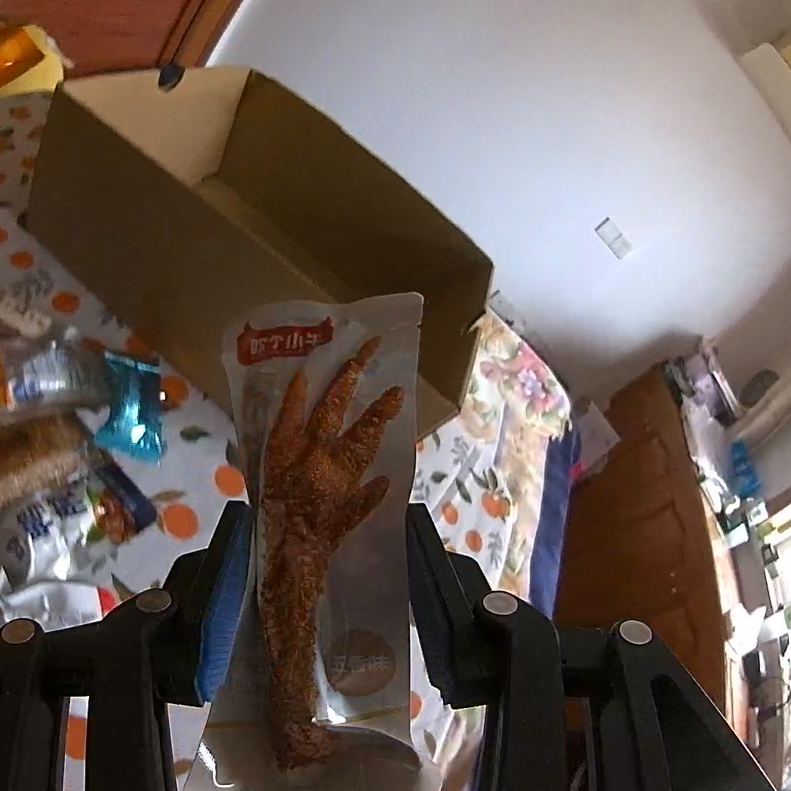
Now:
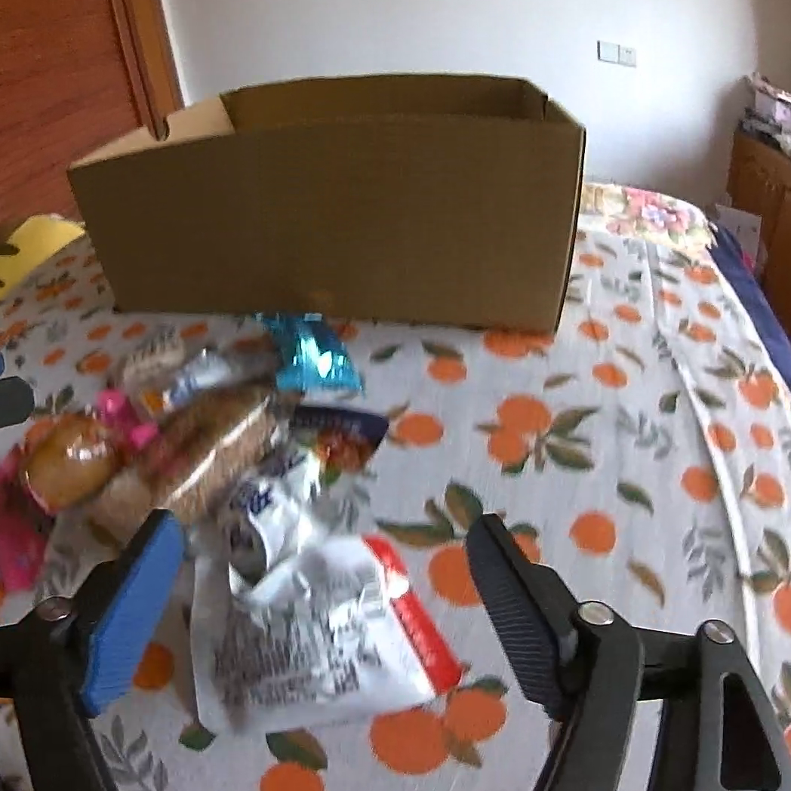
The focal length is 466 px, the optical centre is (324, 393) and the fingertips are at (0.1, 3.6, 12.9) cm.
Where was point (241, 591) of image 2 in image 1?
[3, 590]
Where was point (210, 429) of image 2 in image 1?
[27, 444]
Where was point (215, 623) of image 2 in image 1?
out of view
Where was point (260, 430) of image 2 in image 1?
[64, 468]
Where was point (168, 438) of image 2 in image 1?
out of view
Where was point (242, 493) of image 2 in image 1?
[29, 513]
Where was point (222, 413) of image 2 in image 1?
[42, 434]
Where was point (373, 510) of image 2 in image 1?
[115, 566]
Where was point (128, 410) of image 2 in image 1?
out of view
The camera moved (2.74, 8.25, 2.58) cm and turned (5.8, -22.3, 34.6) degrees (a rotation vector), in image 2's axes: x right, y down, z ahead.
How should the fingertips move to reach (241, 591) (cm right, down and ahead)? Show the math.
Match in image 1: (3, 590)
Lens distortion: too large to triangulate
Estimated depth ≈ 14.8 cm
Right of the camera ≈ -2.8 cm
Down from the camera ≈ 6.8 cm
From the fingertips = (right, down, depth) - fingertips = (-2.8, 6.8, 14.8) - (0.1, 3.6, 12.9) = (-2.9, 3.2, 1.9) cm
Is that point where the fingertips would close? no
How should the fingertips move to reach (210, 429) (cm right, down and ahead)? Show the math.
Match in image 1: (27, 444)
Lens distortion: too large to triangulate
Estimated depth ≈ 18.5 cm
Right of the camera = (x - centre x) * depth / focal length = (210 - 324) * 18.5 / 466 = -4.5 cm
Down from the camera = (y - centre y) * depth / focal length = (429 - 393) * 18.5 / 466 = 1.4 cm
From the fingertips = (right, down, depth) - fingertips = (-4.5, 1.4, 18.5) - (0.1, 3.6, 12.9) = (-4.6, -2.2, 5.6) cm
Is that point where the fingertips would close? no
